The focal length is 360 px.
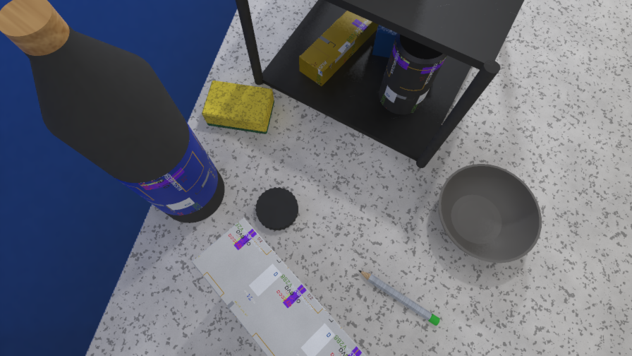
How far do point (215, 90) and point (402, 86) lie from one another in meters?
0.262

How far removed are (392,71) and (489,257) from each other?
0.862 ft

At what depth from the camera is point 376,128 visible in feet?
1.713

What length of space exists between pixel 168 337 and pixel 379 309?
25.6cm

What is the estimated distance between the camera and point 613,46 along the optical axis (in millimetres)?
595

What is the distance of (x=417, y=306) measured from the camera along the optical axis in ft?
1.427

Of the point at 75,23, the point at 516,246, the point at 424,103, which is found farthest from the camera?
the point at 75,23

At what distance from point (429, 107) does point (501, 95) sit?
0.123 m

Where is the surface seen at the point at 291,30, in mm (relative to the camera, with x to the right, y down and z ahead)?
(-41, -248, 597)

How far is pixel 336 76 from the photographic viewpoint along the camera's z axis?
1.818ft

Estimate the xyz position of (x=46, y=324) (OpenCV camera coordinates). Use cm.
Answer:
(-51.7, 28.1, 68.4)

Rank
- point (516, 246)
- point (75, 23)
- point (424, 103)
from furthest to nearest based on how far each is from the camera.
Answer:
1. point (75, 23)
2. point (424, 103)
3. point (516, 246)

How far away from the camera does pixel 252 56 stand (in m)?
0.496

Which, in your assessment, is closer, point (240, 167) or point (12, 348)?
point (240, 167)

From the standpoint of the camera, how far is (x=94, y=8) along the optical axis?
618 millimetres

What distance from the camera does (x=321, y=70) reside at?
516 millimetres

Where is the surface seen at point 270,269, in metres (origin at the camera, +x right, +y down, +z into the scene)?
(-0.037, 0.073, 0.287)

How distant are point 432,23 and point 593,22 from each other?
0.483m

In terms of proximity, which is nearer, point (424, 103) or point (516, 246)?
point (516, 246)

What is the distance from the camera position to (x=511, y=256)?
43.1 cm

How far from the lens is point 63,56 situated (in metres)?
0.219

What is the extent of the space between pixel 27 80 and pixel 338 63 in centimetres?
46.1
